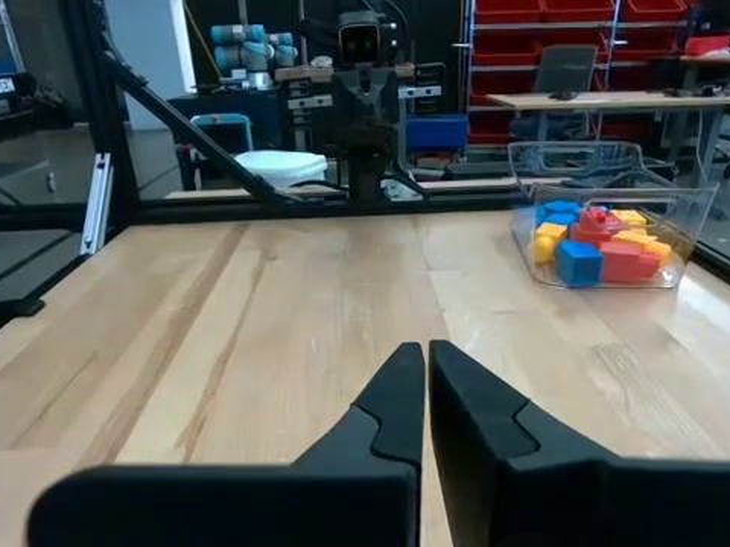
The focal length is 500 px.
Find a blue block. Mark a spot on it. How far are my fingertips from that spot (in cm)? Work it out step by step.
Where the fingertips would meet: pixel (423, 360), depth ~ 10.9 cm
Blue block: pixel (577, 256), depth ~ 49.6 cm
Ahead = object depth - fingertip depth = 49.6 - 10.9 = 38.7 cm
Right of the fingertips ~ 19.3 cm
Down from the fingertips ~ -3.9 cm
Total distance = sqrt(ahead**2 + right**2 + down**2) = sqrt(38.7**2 + 19.3**2 + (-3.9)**2) = 43.4 cm
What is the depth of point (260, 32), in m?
2.574
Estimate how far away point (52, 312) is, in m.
0.489
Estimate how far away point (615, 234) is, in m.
0.530
